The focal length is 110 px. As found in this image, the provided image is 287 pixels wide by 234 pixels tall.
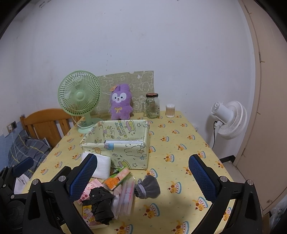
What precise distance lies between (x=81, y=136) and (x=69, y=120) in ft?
1.26

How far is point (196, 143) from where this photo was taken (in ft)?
1.33

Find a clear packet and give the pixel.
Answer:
[125, 196]

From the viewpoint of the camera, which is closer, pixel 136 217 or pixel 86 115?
pixel 136 217

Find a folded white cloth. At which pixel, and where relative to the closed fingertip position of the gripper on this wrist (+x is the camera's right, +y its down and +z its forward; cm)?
(103, 165), offset (-10.7, 7.8, 14.1)

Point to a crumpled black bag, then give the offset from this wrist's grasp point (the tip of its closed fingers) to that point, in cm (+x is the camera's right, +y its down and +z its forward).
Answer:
(101, 203), offset (-8.4, 12.4, 3.8)

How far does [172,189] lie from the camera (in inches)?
9.50

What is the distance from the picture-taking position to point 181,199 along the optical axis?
0.689ft

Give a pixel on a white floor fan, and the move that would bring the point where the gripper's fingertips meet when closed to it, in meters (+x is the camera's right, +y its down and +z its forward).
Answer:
(228, 119), offset (0.582, -0.061, 0.461)

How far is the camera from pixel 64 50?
1.757 feet

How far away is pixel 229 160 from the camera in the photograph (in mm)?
1073

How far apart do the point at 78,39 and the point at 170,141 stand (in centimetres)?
88.3

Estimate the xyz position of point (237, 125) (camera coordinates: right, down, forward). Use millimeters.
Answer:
(603, 11, 508)

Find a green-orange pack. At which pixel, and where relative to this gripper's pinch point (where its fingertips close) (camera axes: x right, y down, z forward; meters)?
[116,179], offset (-0.063, 0.096, 0.106)

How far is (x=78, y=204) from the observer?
0.19 m

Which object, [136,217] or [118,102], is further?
[118,102]

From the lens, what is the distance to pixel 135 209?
0.654 feet

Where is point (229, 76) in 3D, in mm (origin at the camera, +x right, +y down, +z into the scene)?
(734, -396, 653)

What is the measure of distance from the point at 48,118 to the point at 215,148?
5.406 ft

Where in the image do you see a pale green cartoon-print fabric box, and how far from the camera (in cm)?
(118, 149), 28.2 cm

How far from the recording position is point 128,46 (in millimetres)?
582

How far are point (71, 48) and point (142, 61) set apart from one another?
1.772 feet
